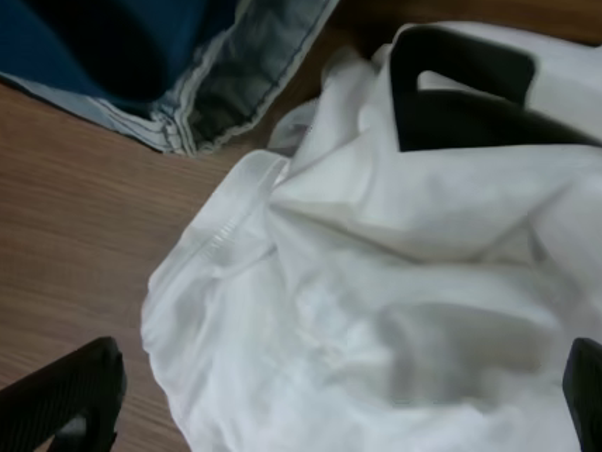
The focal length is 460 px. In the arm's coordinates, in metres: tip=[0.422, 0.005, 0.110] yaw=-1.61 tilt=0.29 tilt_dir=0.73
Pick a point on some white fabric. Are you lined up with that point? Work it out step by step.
White fabric: pixel (421, 241)
Going straight down, the gripper lands at: (396, 217)
Gap right in the picture ~ 0.011 m
Gap up in the picture ~ -0.011 m
Picture right, in the arm's axes = (cos(yaw), sin(yaw)) = (cos(-1.61), sin(-1.61)) = (-0.039, -0.999)
Picture up, in the arm's axes = (-sin(yaw), cos(yaw)) = (0.999, -0.039)
Move = gap right * picture right + gap up * picture up = 0.011 * (-0.039, -0.999) + (-0.011) * (0.999, -0.039) = (-0.011, -0.011) m
New position = tip + move = (0.422, 0.005) + (-0.011, -0.011) = (0.411, -0.006) m
Length of the move = sqrt((-0.011)**2 + (-0.011)**2) = 0.016 m
Lined up (within 0.02 m)? 0.016 < 0.02, so yes
